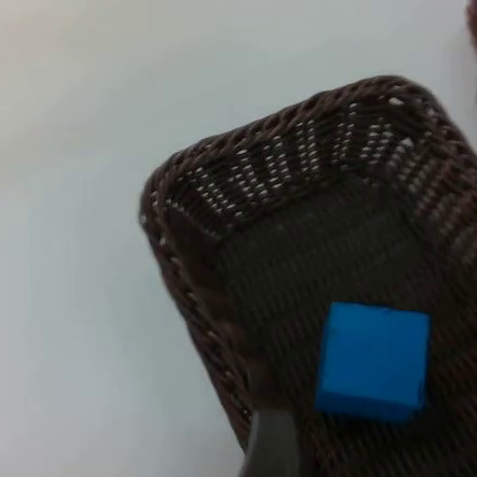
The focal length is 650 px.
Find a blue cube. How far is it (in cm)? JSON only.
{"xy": [373, 361], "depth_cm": 33.4}
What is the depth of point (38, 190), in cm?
45.4
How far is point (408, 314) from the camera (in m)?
0.34
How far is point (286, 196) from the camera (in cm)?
42.7
